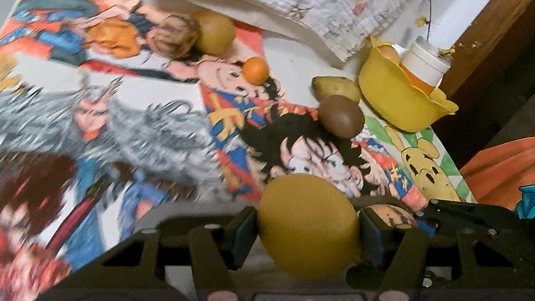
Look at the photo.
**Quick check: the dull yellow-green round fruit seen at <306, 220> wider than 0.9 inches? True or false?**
true

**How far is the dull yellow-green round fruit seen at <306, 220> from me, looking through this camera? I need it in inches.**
5.0 inches

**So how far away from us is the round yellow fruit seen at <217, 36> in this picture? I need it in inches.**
13.0 inches

